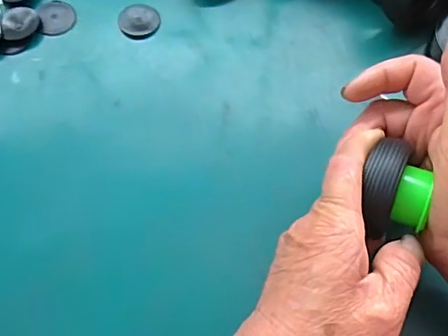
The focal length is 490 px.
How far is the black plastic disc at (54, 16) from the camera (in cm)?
34.6
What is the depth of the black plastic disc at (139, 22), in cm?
34.8
